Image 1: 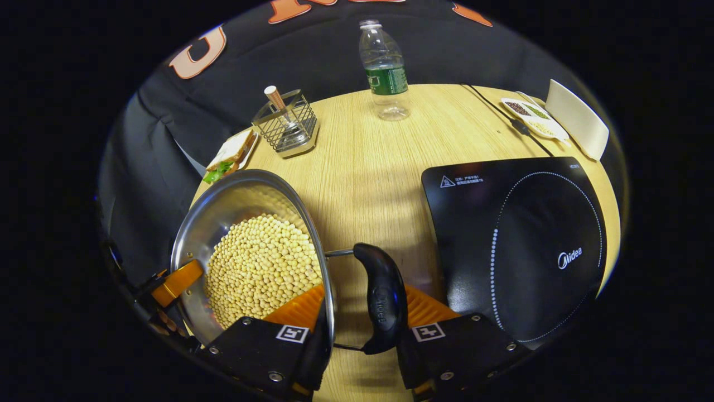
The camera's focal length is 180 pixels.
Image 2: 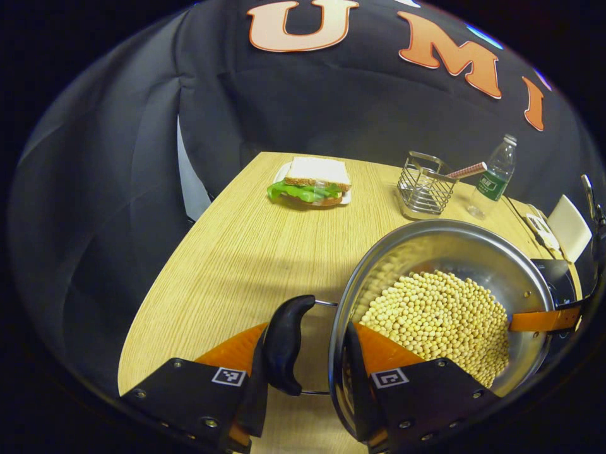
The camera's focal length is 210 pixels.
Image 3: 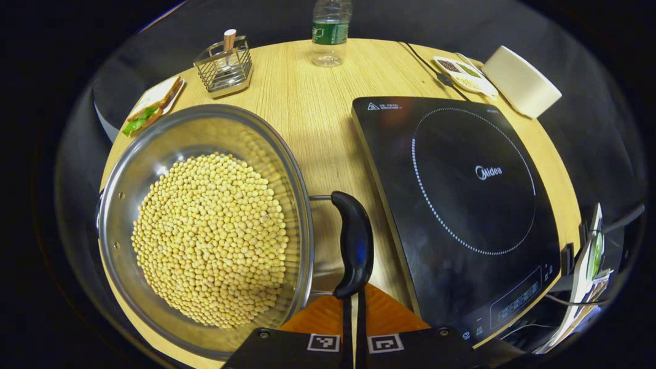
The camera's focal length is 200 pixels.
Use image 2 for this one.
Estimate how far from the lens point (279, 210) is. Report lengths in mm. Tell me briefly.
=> Approximately 319 millimetres.
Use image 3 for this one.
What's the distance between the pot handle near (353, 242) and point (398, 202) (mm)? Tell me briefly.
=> Looks like 57 millimetres.
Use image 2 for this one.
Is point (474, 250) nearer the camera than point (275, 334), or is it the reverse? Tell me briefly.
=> point (275, 334)
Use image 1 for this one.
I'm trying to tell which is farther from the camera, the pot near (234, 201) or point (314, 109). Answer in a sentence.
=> My answer is point (314, 109).
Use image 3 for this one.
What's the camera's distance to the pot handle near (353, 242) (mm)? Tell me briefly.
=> Around 114 millimetres.
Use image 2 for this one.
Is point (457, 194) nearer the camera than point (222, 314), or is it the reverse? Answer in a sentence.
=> That would be point (222, 314).
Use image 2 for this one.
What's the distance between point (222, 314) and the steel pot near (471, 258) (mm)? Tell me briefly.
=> ~297 millimetres
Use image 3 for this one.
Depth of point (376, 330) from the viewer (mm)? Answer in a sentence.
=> It's 66 millimetres away.
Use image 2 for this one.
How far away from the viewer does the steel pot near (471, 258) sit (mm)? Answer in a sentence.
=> It's roughly 182 millimetres from the lens.
